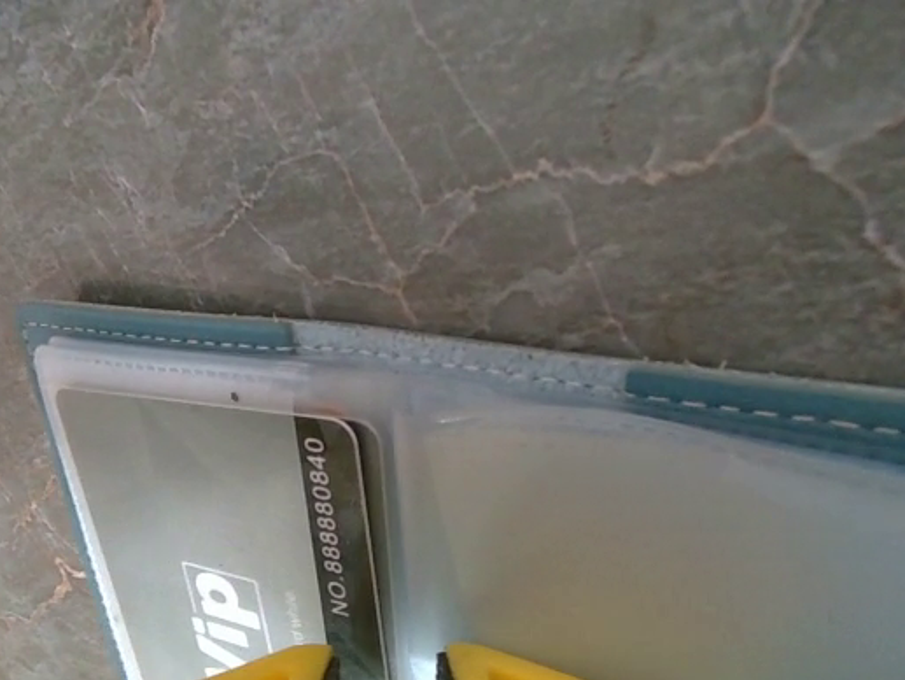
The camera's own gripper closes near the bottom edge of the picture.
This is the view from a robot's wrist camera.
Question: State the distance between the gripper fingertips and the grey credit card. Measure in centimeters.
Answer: 3.2 cm

